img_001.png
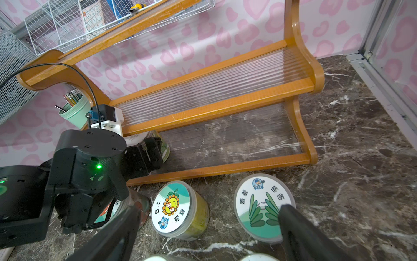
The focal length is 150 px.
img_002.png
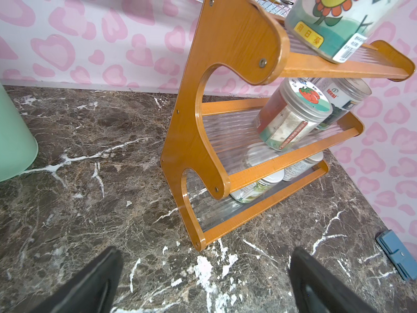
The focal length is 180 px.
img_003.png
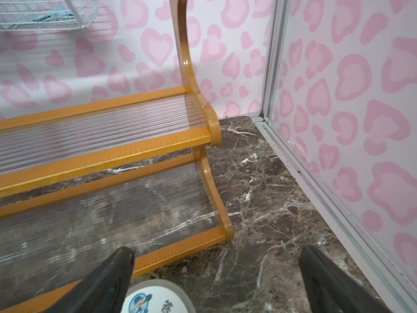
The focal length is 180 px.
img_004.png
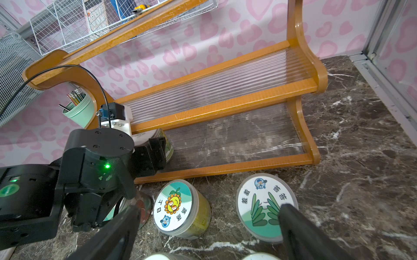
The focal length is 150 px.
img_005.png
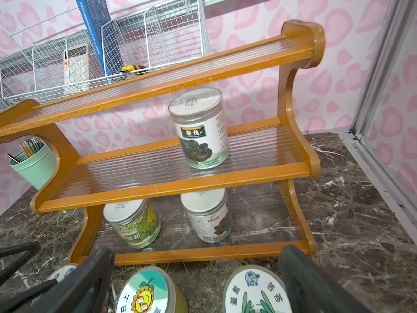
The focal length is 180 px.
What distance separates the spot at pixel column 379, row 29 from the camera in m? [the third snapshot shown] 0.247
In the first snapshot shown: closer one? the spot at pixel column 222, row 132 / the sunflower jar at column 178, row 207 sunflower jar at column 178, row 207
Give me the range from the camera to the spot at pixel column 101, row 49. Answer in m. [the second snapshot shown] 0.391
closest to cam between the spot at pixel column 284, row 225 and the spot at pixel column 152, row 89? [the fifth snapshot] spot at pixel column 152, row 89
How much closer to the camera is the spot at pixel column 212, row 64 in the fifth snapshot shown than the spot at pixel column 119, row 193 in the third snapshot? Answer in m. 0.096
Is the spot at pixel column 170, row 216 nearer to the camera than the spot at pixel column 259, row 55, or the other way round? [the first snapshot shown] spot at pixel column 170, row 216
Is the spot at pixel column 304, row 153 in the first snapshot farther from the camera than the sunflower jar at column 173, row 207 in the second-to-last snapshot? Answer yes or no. Yes.
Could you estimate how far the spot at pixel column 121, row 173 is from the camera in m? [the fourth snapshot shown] 0.192
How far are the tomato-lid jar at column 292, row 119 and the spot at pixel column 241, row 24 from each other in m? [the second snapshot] 0.160
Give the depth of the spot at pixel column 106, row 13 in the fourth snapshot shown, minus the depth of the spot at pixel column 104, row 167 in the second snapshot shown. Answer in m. 0.084
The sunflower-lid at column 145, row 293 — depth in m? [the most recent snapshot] 0.246
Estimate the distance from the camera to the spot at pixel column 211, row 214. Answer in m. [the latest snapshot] 0.299
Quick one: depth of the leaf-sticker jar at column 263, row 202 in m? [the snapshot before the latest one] 0.213
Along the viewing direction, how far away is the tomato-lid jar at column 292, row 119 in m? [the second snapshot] 0.260
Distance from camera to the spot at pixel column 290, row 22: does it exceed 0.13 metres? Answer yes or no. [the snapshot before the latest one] Yes.
